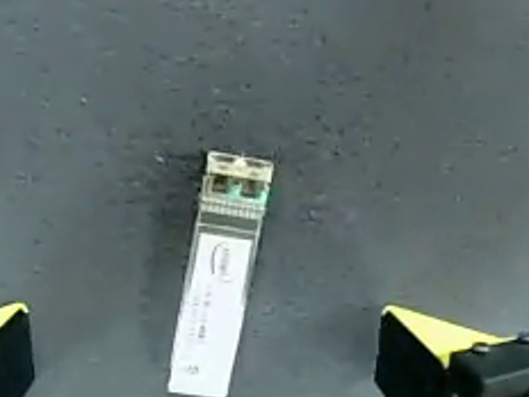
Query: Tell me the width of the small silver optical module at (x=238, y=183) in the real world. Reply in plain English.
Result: Side to side, the width of the small silver optical module at (x=238, y=183) is about 1.2 cm.
